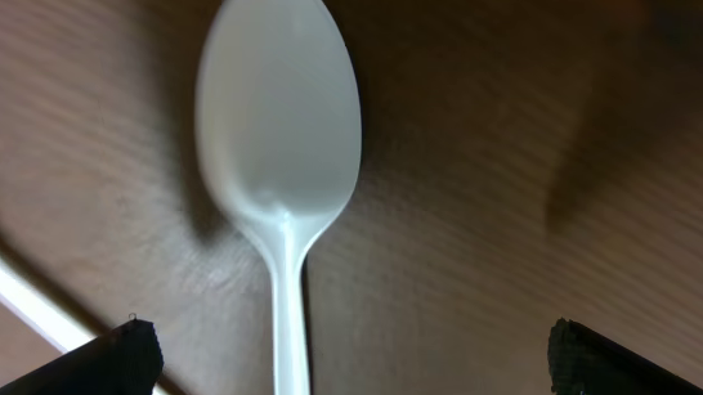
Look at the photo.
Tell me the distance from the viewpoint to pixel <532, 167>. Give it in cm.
10.8 centimeters

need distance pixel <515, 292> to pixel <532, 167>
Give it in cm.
4.1 centimeters

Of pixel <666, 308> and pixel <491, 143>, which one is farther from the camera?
Pixel <666, 308>

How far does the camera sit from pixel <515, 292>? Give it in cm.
12.6 centimeters

